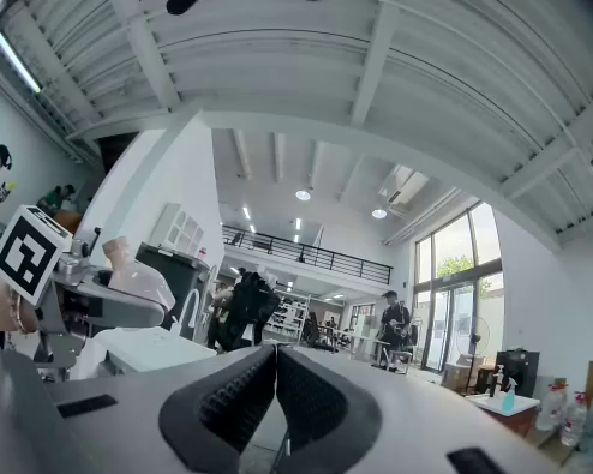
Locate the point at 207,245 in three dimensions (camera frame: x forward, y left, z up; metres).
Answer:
(3.786, 2.025, -0.171)

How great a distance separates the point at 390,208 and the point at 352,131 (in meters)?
5.955

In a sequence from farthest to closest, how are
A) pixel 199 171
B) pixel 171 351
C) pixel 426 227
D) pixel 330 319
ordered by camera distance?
pixel 330 319 → pixel 426 227 → pixel 199 171 → pixel 171 351

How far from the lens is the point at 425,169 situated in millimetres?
1524

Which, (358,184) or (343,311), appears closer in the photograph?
(358,184)

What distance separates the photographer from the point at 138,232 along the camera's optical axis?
1.908 metres

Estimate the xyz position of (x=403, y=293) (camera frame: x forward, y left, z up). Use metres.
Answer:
(6.055, -4.039, -2.028)

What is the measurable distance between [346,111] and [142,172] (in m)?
1.813

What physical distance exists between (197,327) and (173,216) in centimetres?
171.6

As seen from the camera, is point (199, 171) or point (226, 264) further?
point (226, 264)

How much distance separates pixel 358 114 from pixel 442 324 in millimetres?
5780

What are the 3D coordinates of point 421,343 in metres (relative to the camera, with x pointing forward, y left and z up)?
(4.502, -4.002, -3.227)

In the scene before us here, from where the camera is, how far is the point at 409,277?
20.080 feet

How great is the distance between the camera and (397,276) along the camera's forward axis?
22.223 ft

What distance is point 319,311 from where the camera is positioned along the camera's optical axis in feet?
24.417

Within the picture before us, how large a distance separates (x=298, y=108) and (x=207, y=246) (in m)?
3.402

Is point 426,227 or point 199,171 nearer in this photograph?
point 199,171

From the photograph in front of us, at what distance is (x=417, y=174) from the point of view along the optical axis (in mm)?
4753

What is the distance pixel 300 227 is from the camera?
7369 mm

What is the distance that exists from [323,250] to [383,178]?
11.373ft

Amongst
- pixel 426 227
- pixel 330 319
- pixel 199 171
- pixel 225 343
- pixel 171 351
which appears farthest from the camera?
pixel 330 319

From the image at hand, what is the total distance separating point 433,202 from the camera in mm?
4917

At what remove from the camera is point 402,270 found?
6.624m
